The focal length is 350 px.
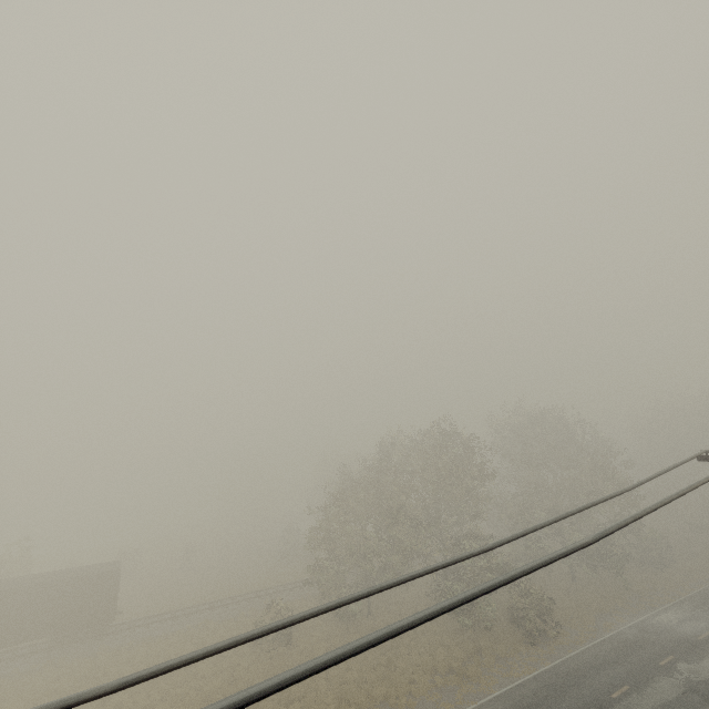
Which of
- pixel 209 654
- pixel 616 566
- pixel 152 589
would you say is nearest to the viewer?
pixel 209 654

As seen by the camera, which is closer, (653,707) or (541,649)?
(653,707)

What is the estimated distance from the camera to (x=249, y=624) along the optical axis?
1149 inches

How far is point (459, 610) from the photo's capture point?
25156 millimetres

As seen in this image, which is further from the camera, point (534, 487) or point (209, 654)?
point (534, 487)

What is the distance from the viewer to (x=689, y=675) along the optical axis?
19125 millimetres

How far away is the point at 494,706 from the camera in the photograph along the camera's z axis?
1781 cm

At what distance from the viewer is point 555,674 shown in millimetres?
20047

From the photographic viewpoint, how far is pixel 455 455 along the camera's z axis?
2916cm

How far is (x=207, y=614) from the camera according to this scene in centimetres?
3086

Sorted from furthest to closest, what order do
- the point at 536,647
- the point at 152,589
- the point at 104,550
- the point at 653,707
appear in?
the point at 104,550, the point at 152,589, the point at 536,647, the point at 653,707

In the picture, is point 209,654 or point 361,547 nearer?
point 209,654

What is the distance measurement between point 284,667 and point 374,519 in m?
11.5

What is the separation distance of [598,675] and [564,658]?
2238mm

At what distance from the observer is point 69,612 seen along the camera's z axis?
1040 inches

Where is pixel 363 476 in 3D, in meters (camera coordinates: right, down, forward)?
(0.80, 10.43, 30.22)
